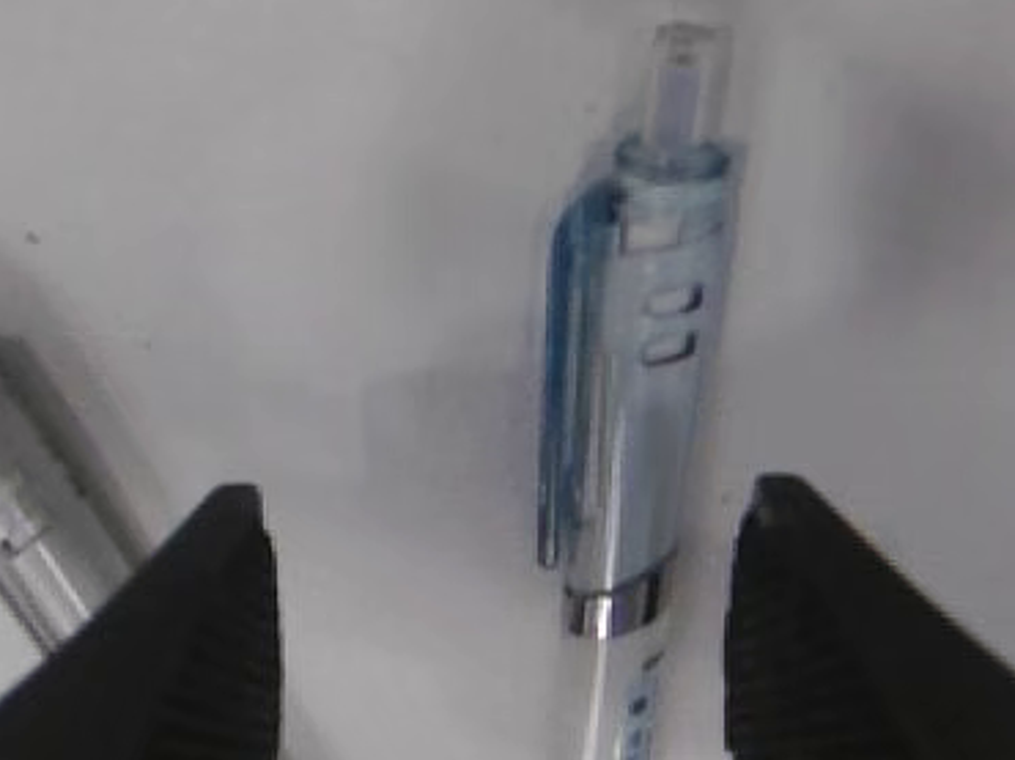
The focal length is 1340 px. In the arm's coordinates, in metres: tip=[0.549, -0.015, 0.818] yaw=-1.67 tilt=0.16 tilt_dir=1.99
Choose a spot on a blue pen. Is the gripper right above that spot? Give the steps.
Blue pen: at (615, 536)
Going straight down, the gripper lands at: (519, 388)
Gap right in the image ≈ 0.010 m
Gap up in the image ≈ -0.012 m
Image right, in the arm's axes = (cos(yaw), sin(yaw)) = (cos(-1.67), sin(-1.67)) = (-0.099, -0.995)
Image up, in the arm's axes = (-sin(yaw), cos(yaw)) = (0.995, -0.099)
Move = gap right × image right + gap up × image up = 0.010 × (-0.099, -0.995) + (-0.012) × (0.995, -0.099) = (-0.013, -0.009) m
Target = tip + move = (0.549, -0.015) + (-0.013, -0.009) = (0.536, -0.024) m
Distance to move = √((-0.013)² + (-0.009)²) = 0.016 m
Lined up (within 0.02 m)? 0.016 < 0.02, so yes
